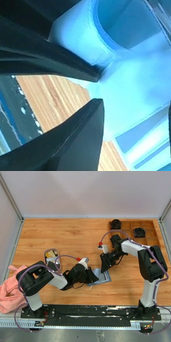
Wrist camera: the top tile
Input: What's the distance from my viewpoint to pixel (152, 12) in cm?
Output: 14.6cm
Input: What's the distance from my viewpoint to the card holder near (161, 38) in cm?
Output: 14.4cm
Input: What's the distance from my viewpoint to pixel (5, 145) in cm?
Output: 45.1cm
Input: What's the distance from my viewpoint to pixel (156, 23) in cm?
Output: 14.5cm
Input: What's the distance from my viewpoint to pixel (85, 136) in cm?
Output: 10.9cm
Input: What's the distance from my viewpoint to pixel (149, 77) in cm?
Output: 15.3cm
